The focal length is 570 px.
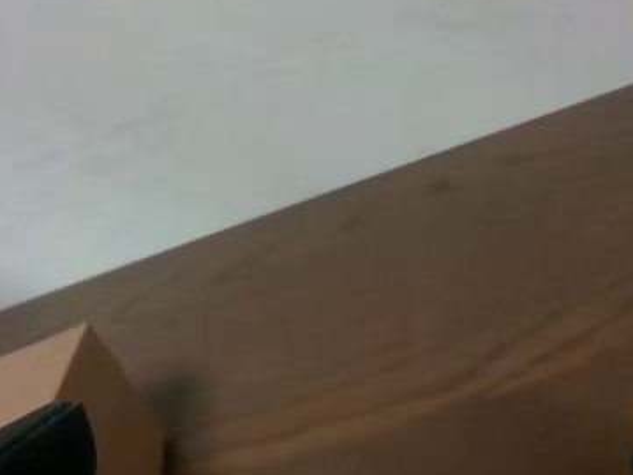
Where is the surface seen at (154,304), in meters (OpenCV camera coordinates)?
(-0.153, 0.064, 0.559)

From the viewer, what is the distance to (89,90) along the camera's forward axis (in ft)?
1.890

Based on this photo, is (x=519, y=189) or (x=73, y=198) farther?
(x=73, y=198)

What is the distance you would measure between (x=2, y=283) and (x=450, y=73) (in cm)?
54.8

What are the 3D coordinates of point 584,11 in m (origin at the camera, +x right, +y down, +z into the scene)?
(0.273, -0.230, 0.559)

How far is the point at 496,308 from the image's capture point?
1.231 ft

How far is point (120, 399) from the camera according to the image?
1.136 ft

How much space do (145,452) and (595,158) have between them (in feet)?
1.408

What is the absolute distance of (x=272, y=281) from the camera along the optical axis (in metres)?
0.514

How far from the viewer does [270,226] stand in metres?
0.615

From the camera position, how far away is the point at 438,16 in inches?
21.91

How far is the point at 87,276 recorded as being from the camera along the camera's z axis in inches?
26.52

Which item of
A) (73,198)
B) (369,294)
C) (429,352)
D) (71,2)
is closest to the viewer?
(429,352)

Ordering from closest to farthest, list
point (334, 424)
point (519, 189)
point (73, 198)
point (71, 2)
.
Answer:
point (334, 424), point (519, 189), point (71, 2), point (73, 198)

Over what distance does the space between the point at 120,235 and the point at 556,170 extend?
1.513ft

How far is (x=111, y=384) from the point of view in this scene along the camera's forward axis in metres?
0.344

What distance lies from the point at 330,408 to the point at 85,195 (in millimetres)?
401

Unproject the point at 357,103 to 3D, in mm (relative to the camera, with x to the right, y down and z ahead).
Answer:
(44, -140, 594)

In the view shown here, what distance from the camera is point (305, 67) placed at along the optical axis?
1.884ft

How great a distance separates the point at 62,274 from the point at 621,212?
580mm

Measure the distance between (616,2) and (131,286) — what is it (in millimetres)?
579

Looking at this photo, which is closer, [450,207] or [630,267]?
[630,267]

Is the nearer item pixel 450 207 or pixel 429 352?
pixel 429 352
